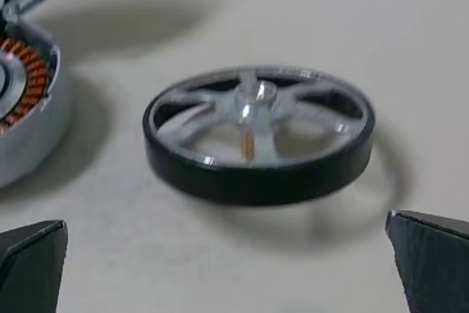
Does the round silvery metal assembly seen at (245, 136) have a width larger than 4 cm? yep
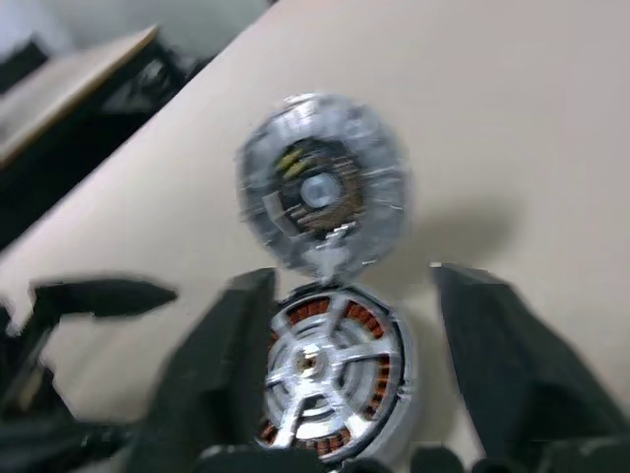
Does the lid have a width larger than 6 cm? yep
